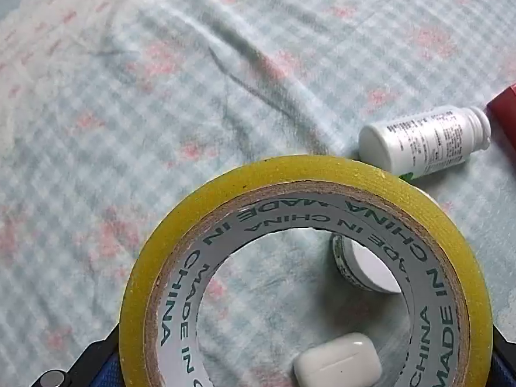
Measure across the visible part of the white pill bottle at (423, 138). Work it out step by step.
Physical size ≈ 4.5 cm
Edges: (418, 114), (432, 172)
Size in pixels = √((432 - 418)² + (172 - 114)²) = 60 px
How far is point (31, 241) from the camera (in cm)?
22.6
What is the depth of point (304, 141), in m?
0.278
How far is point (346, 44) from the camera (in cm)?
30.5
